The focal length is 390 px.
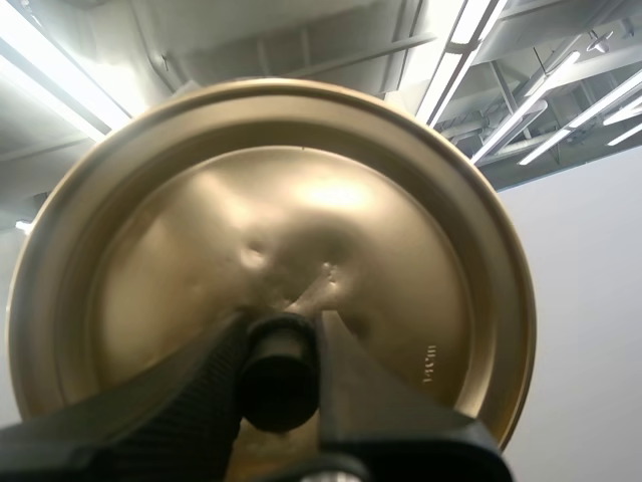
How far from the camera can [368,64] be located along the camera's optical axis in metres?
2.27

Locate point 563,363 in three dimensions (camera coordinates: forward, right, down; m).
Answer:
(0.492, 0.299, 0.157)

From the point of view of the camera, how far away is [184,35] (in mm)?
1730

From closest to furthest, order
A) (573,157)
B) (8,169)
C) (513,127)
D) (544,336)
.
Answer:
(544,336) < (8,169) < (513,127) < (573,157)

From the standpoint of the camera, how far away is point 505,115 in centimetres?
367.8

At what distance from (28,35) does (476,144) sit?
12.138ft

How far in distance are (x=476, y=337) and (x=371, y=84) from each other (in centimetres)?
256.2

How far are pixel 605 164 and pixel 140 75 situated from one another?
6.403 feet

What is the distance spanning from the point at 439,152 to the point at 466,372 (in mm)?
82

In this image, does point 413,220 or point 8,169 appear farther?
point 8,169

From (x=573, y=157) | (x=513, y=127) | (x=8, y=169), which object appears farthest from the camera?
(x=573, y=157)

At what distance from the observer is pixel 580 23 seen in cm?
245.0

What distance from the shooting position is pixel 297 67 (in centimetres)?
211.7

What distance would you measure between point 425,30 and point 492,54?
704 millimetres

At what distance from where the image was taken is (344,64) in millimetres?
2206

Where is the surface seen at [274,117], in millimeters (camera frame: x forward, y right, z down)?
(130, -18, -41)

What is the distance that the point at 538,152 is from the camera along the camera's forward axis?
3943mm

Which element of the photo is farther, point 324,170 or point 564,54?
point 564,54

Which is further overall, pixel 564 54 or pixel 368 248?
pixel 564 54

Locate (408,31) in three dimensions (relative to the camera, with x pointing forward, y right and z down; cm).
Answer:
(207.0, 43.1, -111.3)

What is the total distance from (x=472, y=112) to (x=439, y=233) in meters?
4.01

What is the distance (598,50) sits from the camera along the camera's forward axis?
9.056 ft

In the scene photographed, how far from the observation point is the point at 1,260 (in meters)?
2.89
